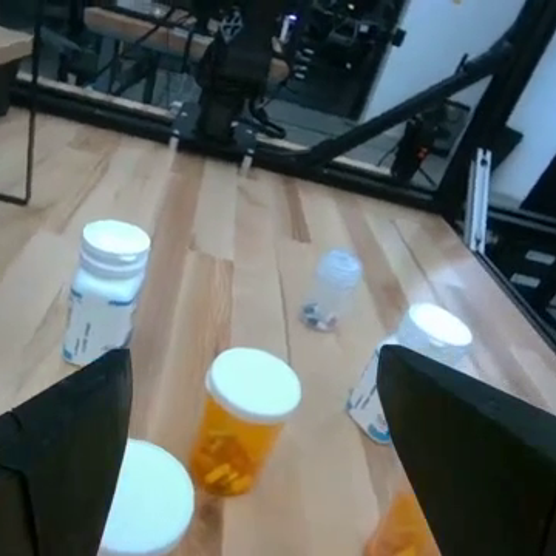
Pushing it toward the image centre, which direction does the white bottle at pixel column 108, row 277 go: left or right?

Right.

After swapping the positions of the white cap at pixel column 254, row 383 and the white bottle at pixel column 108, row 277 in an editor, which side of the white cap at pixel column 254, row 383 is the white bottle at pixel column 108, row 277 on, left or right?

Right.

